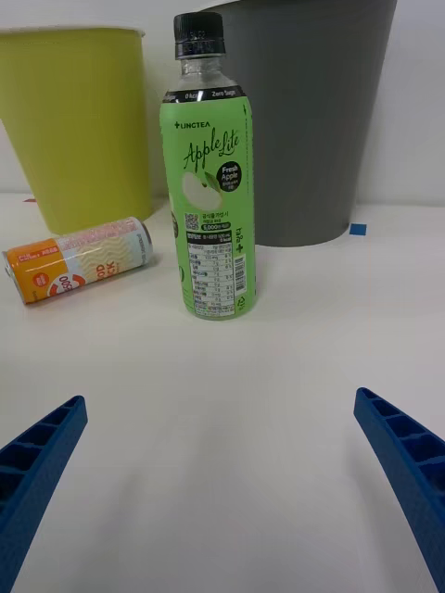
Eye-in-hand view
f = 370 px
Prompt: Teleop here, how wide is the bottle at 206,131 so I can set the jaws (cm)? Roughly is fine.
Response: 6 cm

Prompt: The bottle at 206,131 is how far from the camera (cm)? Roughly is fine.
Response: 22 cm

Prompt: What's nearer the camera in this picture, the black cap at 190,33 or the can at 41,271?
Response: the black cap

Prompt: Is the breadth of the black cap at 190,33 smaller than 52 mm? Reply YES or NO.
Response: YES

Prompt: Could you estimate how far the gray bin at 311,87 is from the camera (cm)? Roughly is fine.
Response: 32 cm

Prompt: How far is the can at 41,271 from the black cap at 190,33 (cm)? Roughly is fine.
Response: 23 cm

